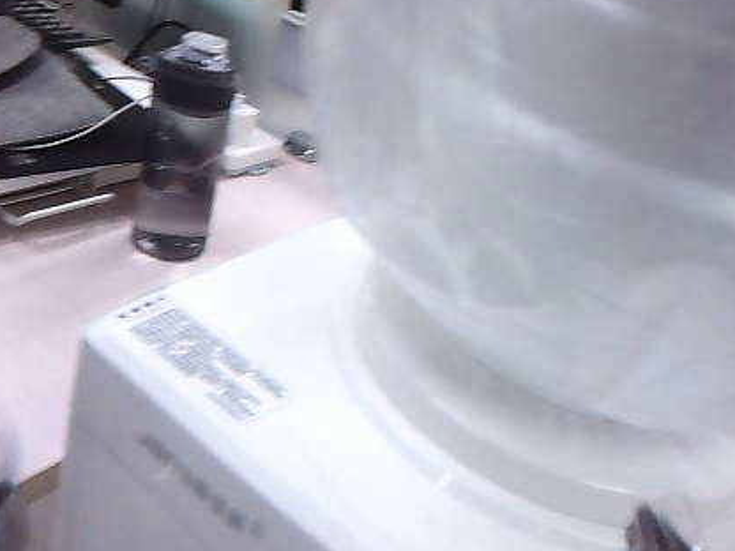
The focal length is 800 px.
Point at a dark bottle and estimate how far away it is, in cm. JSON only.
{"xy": [193, 94], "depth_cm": 69.6}
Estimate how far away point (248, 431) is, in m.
0.290
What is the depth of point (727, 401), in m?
0.246
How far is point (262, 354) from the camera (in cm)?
32.8
